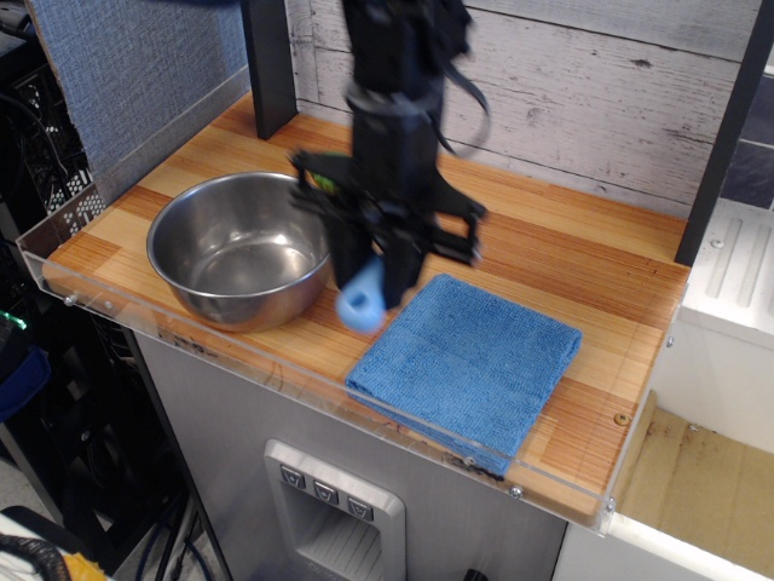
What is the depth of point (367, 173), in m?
0.340
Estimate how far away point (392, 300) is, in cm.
37.5
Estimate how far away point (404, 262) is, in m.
0.355
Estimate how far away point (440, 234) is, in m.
0.352
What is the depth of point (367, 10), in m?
0.304
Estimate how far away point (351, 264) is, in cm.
38.1
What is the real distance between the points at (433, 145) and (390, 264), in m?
0.061
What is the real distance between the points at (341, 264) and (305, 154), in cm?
5.8
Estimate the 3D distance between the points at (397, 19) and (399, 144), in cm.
5.2
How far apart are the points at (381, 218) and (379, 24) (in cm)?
9.5
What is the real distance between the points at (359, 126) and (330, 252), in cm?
7.3
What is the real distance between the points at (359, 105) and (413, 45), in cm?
3.4
